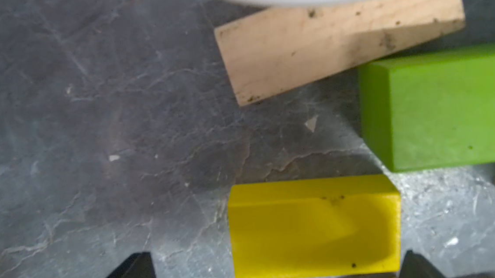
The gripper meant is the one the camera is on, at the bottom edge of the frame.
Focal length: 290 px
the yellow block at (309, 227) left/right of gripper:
right
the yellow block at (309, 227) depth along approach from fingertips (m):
0.009
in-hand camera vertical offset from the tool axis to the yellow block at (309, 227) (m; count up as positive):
+0.009
